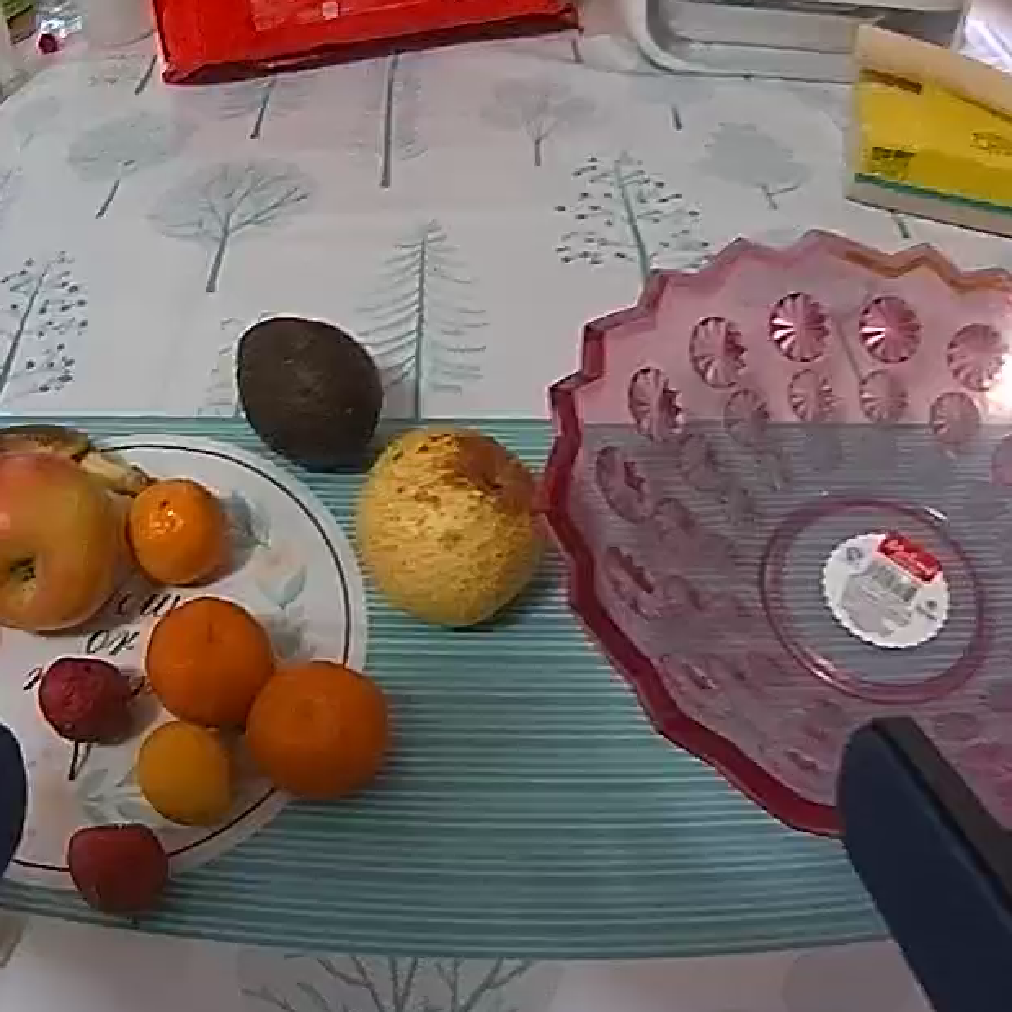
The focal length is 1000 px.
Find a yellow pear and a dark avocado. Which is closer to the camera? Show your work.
Yellow pear: pixel (449, 524), depth ≈ 32.9 cm
Dark avocado: pixel (310, 390), depth ≈ 39.1 cm
Compare the depths: 32.9 < 39.1
Answer: yellow pear
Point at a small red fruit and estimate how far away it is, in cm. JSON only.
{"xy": [87, 696], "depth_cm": 31.9}
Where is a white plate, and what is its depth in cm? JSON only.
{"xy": [315, 603], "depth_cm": 37.5}
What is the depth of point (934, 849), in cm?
8.8
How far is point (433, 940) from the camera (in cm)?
28.5
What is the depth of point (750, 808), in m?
0.31
